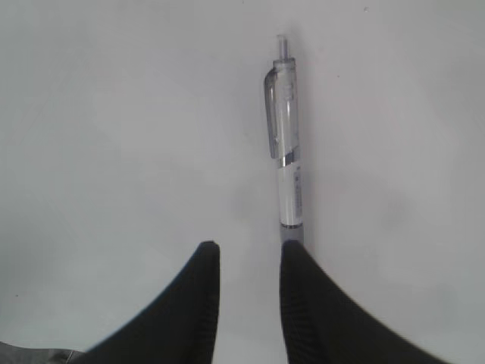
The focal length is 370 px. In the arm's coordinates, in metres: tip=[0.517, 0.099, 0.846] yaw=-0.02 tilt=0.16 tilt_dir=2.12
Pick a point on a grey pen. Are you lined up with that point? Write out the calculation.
Grey pen: at (280, 80)
Spot straight below the gripper: (260, 193)
Offset right in the picture ~ 0.009 m
Offset up in the picture ~ 0.059 m
Picture right, in the arm's axes = (cos(yaw), sin(yaw)) = (cos(-0.02), sin(-0.02)) = (1.000, -0.020)
Picture up, in the arm's axes = (-sin(yaw), cos(yaw)) = (0.020, 1.000)
Move = offset right * picture right + offset up * picture up = 0.009 * (1.000, -0.020) + 0.059 * (0.020, 1.000) = (0.010, 0.059) m
Target = tip + move = (0.517, 0.099) + (0.010, 0.059) = (0.527, 0.158) m
Length of the move = sqrt(0.010**2 + 0.059**2) = 0.060 m
Lined up (within 0.02 m)? 0.060 >= 0.02, so no
